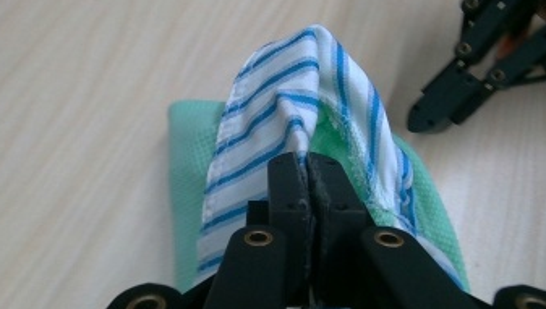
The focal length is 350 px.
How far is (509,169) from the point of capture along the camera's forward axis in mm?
204

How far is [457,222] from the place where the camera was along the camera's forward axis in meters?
0.191

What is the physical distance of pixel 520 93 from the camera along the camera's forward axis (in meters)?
0.226

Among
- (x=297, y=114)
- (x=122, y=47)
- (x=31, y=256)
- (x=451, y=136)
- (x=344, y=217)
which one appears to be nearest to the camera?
(x=344, y=217)

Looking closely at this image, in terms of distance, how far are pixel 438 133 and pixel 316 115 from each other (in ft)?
0.371

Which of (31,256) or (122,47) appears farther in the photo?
(122,47)

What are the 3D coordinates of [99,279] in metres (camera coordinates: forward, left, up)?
(0.179, 0.090, -0.065)

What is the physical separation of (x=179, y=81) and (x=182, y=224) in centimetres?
9.6

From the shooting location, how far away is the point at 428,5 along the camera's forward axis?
0.849 ft

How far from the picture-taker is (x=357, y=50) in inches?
9.53

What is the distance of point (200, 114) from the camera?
0.669 ft

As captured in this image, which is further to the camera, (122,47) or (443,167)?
(122,47)

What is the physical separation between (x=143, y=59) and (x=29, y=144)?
88 mm

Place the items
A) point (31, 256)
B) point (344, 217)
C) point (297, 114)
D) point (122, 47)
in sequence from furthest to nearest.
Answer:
1. point (122, 47)
2. point (31, 256)
3. point (297, 114)
4. point (344, 217)

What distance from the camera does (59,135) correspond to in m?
0.214

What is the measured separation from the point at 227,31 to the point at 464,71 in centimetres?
15.4

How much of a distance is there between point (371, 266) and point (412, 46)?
0.216m

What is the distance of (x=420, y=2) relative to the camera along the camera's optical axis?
0.260m

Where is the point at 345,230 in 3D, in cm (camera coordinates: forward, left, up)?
(7.8, -1.6, -1.7)

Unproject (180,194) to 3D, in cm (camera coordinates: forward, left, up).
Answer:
(19.5, 5.1, -2.3)

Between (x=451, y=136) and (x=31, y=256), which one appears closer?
(x=31, y=256)

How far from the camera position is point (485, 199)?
0.644 feet
